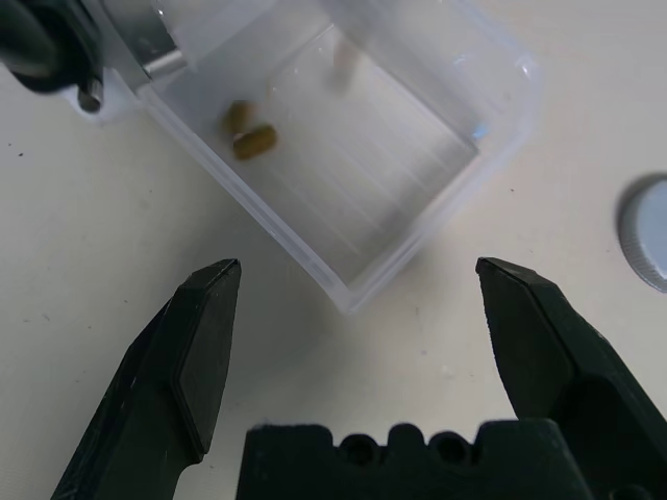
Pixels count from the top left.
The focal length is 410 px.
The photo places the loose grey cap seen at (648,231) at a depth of 157 millimetres.
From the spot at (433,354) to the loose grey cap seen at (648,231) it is 96 millimetres.
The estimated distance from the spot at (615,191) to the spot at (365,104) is 110 millimetres.
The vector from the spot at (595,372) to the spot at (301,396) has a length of 101 millimetres.
